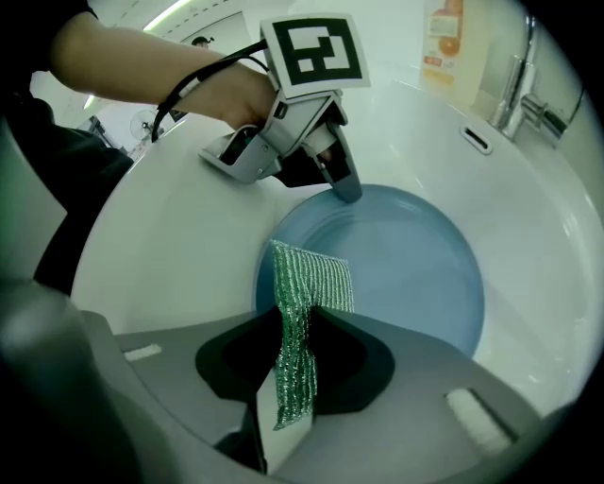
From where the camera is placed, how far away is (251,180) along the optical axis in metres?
0.131

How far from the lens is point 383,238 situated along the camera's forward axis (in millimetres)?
163

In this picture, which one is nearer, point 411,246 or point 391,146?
point 411,246

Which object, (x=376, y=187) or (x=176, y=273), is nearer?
(x=176, y=273)

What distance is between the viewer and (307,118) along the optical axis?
0.082 metres

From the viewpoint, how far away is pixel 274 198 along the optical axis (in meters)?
0.214

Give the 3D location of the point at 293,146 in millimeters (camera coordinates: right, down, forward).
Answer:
(-7, -69, 96)

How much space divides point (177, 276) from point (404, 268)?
248 mm

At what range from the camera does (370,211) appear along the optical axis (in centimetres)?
17.1

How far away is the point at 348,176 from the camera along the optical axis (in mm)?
129

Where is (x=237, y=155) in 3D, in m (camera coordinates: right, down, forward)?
(-0.061, -0.080, 0.118)

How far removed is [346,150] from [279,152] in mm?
59

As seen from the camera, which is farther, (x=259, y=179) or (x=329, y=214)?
(x=329, y=214)

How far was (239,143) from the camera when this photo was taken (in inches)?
4.46

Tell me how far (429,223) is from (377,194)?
8.0 cm

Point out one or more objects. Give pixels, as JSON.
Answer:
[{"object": "green mesh scrubber", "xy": [299, 332]}]

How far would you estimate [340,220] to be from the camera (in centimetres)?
17.7

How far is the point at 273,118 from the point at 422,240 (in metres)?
0.200
